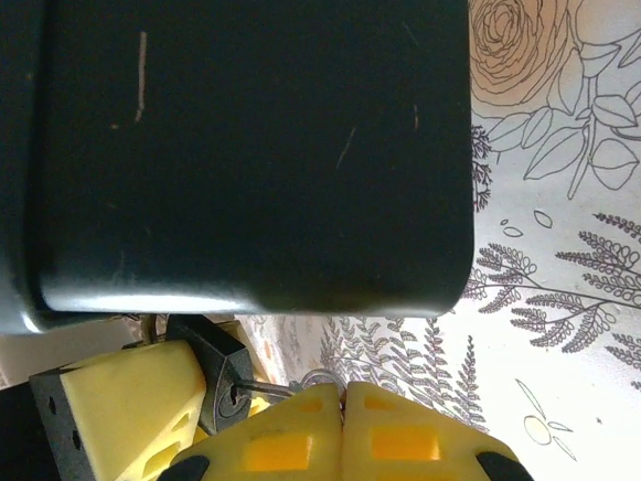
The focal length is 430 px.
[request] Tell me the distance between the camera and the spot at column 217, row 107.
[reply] Approximately 51 millimetres
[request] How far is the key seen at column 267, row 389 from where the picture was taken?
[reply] Approximately 133 millimetres
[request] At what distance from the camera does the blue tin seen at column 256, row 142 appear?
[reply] Approximately 53 millimetres
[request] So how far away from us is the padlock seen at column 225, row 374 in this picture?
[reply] Approximately 116 millimetres
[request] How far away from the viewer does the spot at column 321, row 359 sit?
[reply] Approximately 274 millimetres
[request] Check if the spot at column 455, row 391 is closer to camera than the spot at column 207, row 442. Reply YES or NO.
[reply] NO
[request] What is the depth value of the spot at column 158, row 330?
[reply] Approximately 137 millimetres
